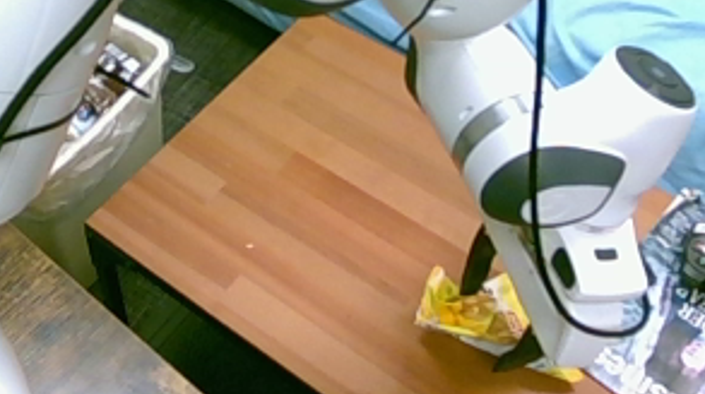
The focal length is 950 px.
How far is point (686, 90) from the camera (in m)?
0.678
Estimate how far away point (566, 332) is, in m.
0.752
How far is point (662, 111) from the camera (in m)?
0.666
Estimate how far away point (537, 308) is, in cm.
80.1
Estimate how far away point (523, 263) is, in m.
0.826
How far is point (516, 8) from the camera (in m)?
0.517
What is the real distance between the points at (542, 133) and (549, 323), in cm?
21.2
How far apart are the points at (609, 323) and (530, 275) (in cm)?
8.4
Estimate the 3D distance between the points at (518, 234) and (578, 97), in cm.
20.4
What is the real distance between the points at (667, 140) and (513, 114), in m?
0.115
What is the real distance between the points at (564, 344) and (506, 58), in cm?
24.0
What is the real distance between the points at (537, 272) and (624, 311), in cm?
7.8
